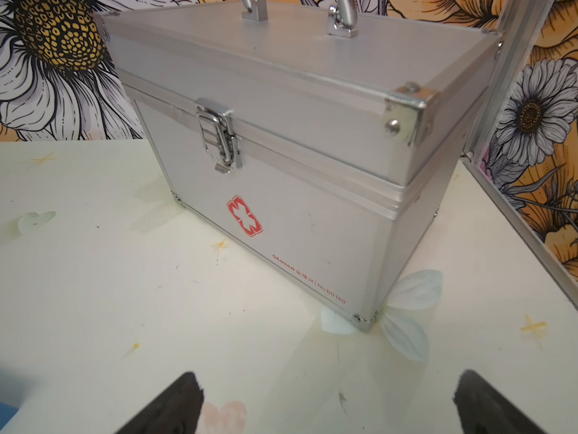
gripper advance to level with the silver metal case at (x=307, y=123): 7.5 cm.
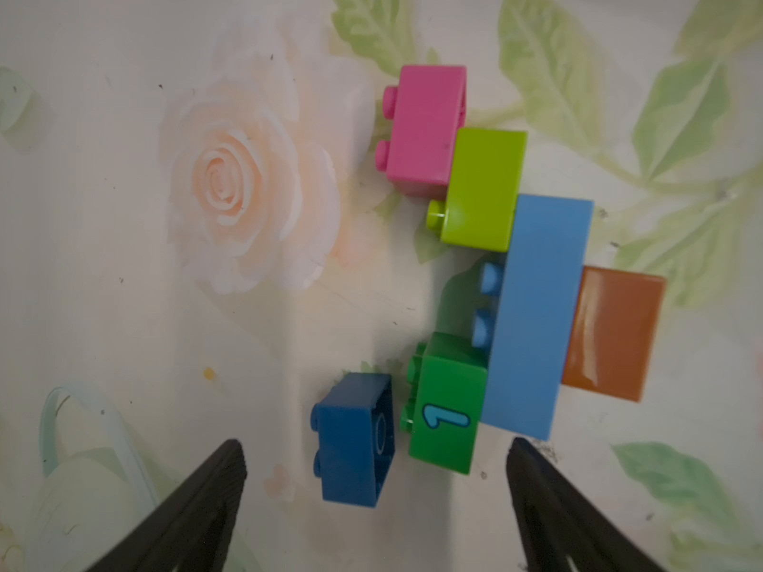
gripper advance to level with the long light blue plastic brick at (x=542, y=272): 1.9 cm.
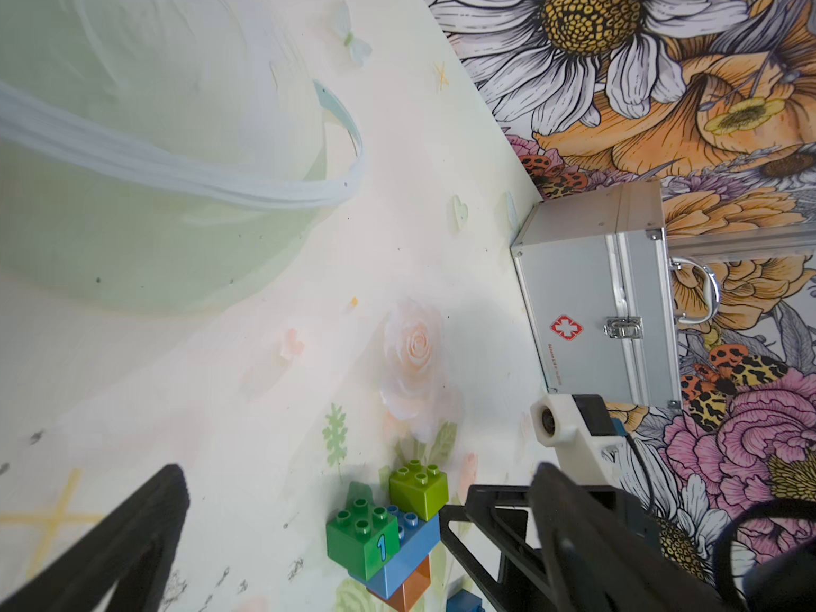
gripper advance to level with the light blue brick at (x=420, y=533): 8.1 cm.
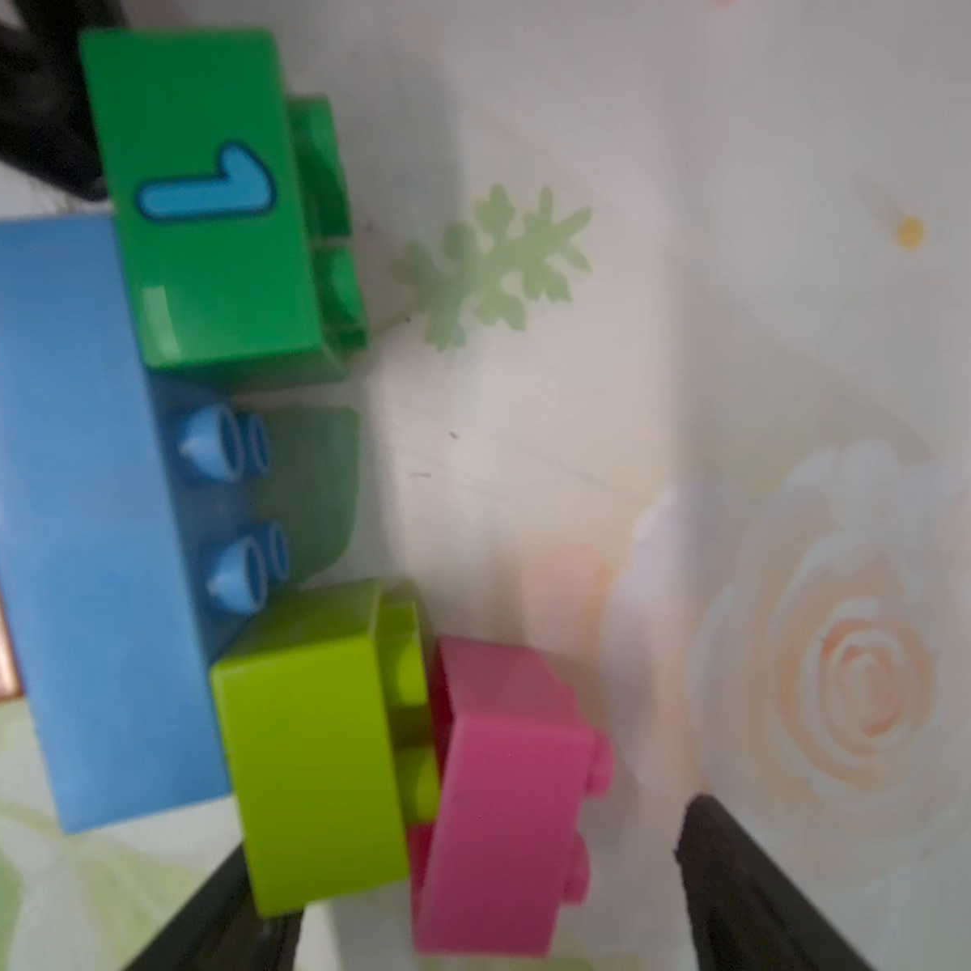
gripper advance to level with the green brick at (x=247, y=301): 0.5 cm.
